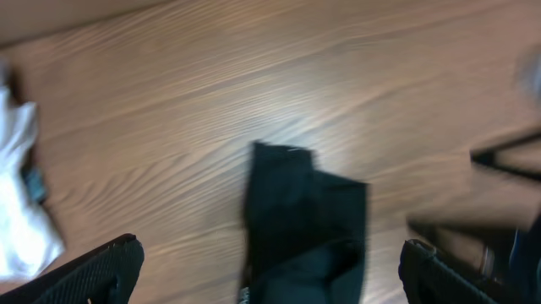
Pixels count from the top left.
- end effector tip to the fabric @ (30, 241) distance: 17 inches
- gripper lateral delta to the black garment @ (305, 208): 2 inches to the right
- forward reach from the gripper tips to the black garment @ (305, 208): 10 inches
